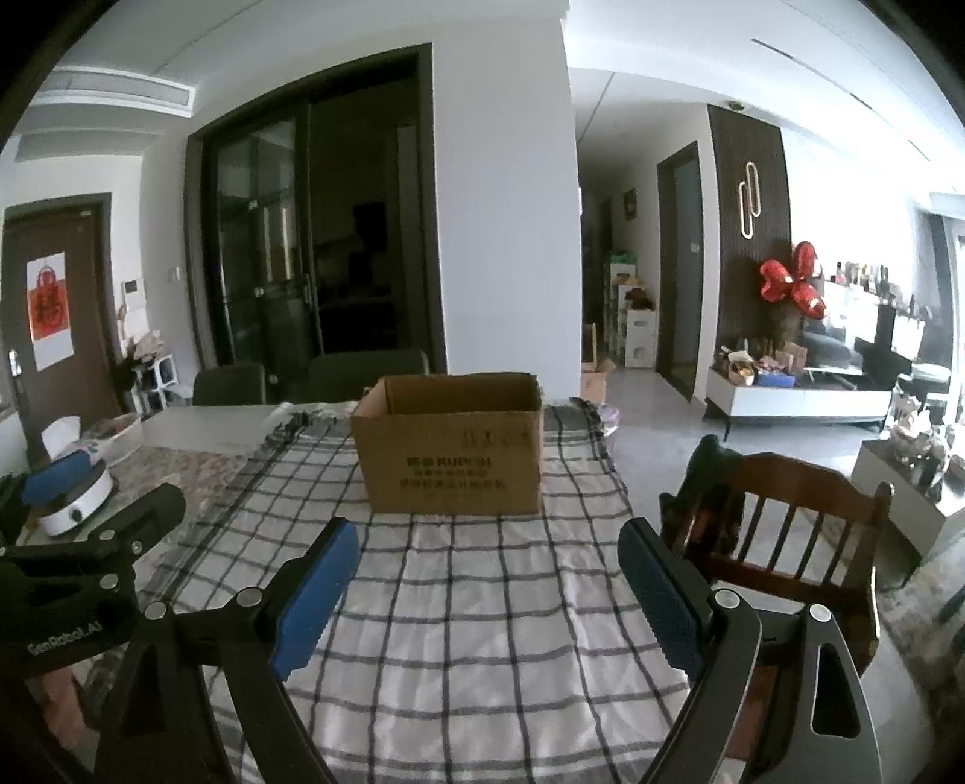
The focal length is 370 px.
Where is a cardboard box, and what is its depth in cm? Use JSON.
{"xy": [450, 444], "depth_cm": 43.5}
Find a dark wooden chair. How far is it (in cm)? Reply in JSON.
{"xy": [790, 519], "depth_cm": 40.6}
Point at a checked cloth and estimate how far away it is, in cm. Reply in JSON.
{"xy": [471, 603], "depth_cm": 34.6}
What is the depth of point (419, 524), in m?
0.466
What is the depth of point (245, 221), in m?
1.516
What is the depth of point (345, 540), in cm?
10.2
